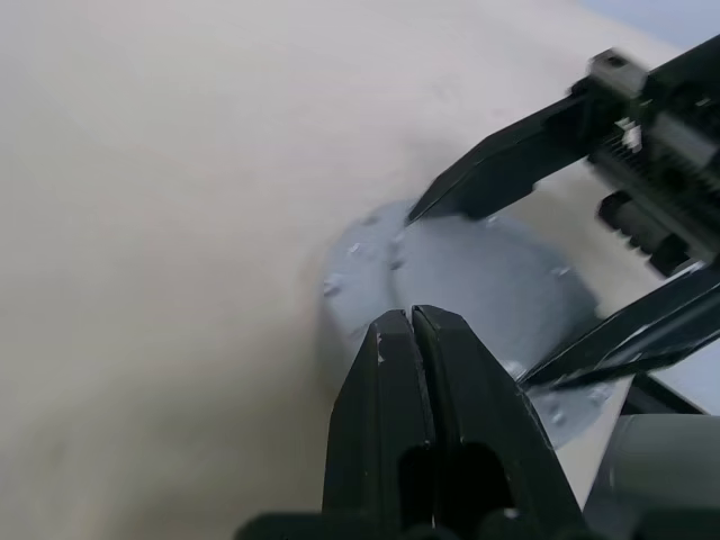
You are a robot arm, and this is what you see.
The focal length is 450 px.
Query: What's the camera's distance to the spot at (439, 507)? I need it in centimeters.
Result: 6.4 cm, roughly.
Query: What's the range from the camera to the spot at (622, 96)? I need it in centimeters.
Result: That's 12.5 cm.
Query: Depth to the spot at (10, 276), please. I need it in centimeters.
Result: 13.3 cm.
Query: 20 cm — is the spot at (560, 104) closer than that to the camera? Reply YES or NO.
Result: YES.
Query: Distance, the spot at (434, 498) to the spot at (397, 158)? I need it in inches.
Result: roughly 7.3 in
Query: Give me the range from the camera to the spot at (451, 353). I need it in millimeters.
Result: Looks like 73 mm.
